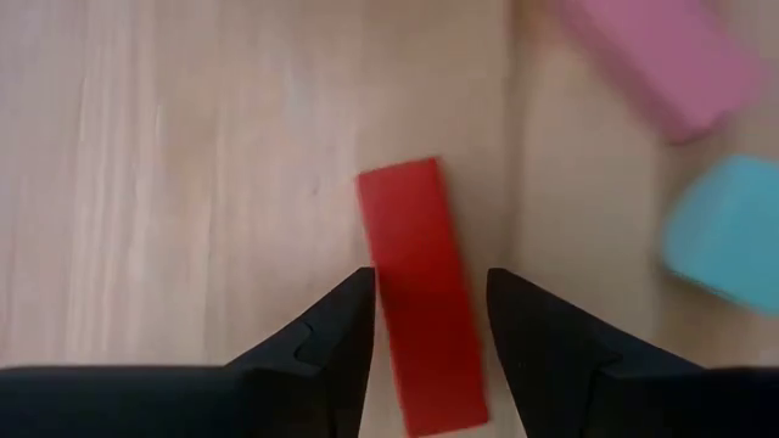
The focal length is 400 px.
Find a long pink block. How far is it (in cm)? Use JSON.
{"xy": [663, 49], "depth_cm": 11.1}
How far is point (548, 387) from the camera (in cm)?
7.2
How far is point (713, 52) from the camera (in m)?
0.110
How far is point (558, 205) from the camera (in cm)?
12.4
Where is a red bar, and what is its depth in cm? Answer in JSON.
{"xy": [422, 290], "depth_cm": 10.9}
